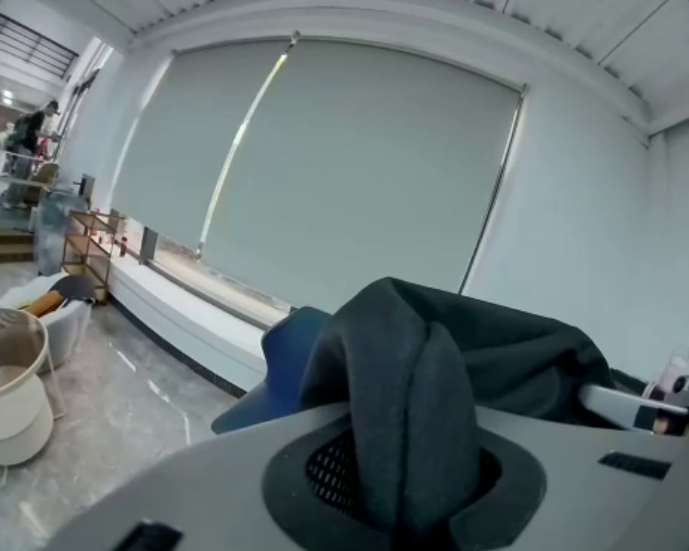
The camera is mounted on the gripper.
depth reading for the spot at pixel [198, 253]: 5.2 feet
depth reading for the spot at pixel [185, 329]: 4.6 feet
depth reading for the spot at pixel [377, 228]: 4.1 feet
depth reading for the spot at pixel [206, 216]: 5.1 feet
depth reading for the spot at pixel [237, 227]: 4.9 feet
